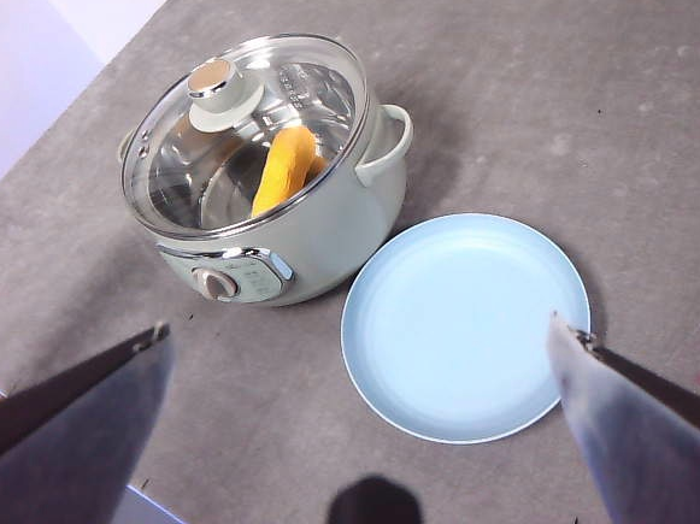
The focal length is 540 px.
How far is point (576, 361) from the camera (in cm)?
11.9
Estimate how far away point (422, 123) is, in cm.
60.5
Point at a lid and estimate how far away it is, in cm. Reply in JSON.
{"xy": [194, 159], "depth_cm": 54.7}
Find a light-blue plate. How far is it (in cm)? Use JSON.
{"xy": [448, 307], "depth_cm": 46.4}
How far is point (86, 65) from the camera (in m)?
1.459
